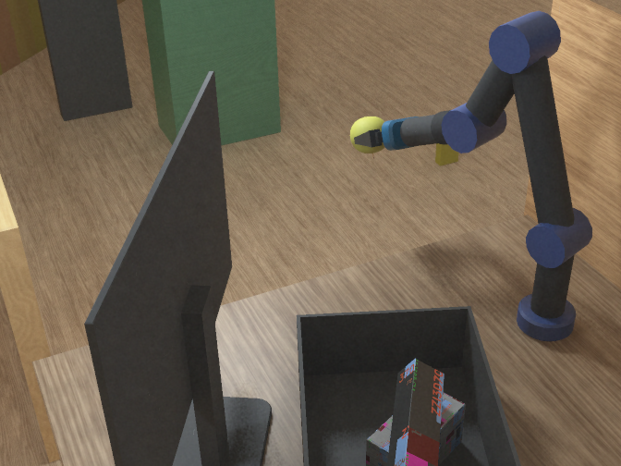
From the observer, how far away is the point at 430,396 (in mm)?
1135

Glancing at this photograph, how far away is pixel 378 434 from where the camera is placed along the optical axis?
1.144 meters

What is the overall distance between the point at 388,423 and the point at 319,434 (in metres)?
0.131

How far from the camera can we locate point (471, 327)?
1264mm

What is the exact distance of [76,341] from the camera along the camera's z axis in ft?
8.712

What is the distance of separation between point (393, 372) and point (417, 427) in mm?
260

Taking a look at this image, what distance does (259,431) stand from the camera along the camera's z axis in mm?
1245

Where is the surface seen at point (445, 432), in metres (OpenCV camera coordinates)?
(0.182, 0.268, 1.167)

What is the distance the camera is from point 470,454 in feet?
3.959

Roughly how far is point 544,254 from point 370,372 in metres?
0.324

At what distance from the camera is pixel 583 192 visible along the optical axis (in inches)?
60.51

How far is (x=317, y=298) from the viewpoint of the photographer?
4.957 feet

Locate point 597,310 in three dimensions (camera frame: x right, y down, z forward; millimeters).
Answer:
(488, 131, 1464)

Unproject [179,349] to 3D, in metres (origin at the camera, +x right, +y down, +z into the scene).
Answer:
(-0.156, 0.139, 1.050)

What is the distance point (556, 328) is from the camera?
1382mm
